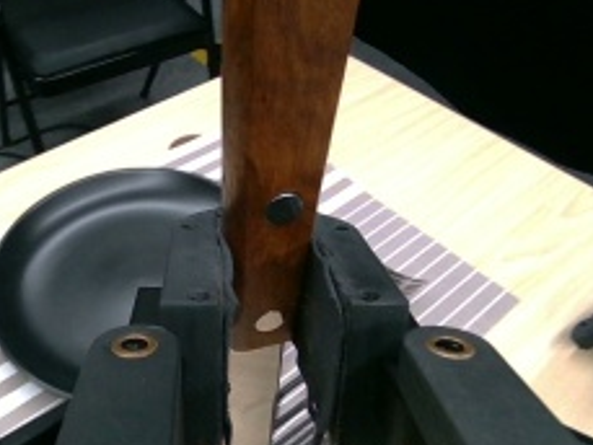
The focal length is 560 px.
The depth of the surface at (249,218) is 8.6 centimetres.
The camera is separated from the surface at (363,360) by 8.1 centimetres.
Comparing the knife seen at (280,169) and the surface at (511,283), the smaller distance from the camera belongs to the knife seen at (280,169).
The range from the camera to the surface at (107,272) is 39.9 centimetres.
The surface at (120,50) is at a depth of 107.2 centimetres.
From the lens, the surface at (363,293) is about 8.2 centimetres away.
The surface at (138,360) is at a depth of 6.5 centimetres.
